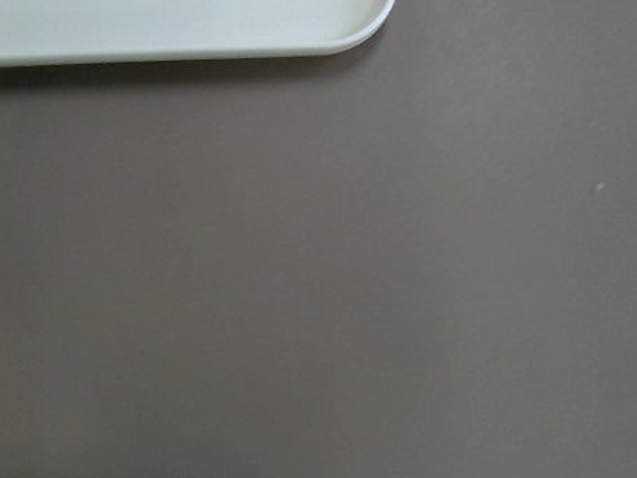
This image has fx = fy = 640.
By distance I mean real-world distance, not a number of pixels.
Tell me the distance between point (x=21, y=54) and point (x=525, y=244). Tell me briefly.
Somewhere around 0.238 metres.
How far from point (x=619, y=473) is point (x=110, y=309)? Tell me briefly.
approx 0.218 metres
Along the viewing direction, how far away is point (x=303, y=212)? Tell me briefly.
Estimated at 0.280 metres.
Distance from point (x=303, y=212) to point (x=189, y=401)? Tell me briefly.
Close to 0.094 metres.
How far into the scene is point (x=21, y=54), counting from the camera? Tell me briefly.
Approximately 0.287 metres.
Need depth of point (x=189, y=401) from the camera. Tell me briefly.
Close to 0.263 metres.
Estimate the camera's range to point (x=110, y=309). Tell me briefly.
Depth: 0.271 metres.
